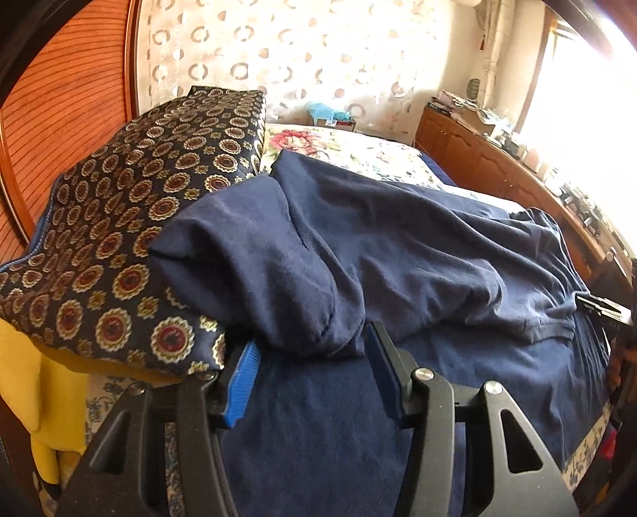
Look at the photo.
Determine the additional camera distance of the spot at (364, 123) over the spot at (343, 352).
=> ~163.5 cm
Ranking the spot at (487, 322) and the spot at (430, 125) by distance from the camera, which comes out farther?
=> The spot at (430, 125)
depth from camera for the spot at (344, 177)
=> ~22.6 cm
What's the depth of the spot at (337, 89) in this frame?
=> ~155.6 cm
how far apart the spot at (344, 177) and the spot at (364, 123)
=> ~193.1 cm
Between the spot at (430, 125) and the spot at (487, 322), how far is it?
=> ~216.8 cm
